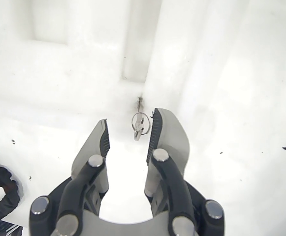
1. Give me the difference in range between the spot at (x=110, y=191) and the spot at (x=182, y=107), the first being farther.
about 4.2 inches
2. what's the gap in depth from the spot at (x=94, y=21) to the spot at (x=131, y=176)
about 4.7 inches
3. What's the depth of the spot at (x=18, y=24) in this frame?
about 4.9 inches
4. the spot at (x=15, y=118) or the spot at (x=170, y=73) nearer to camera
the spot at (x=170, y=73)
